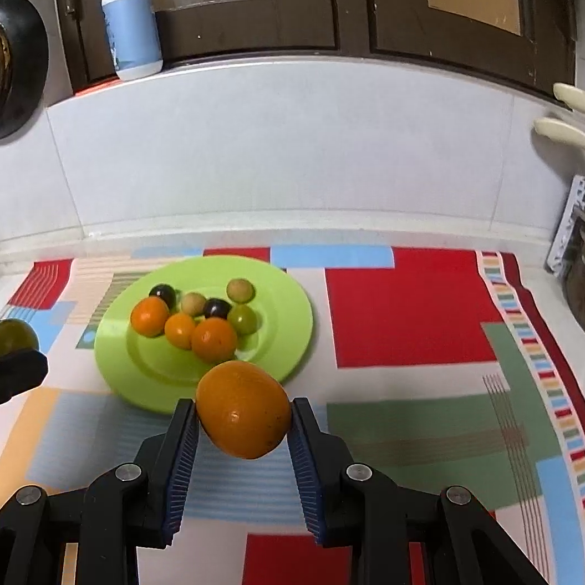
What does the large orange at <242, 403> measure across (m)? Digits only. 0.033
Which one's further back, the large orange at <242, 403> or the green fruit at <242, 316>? green fruit
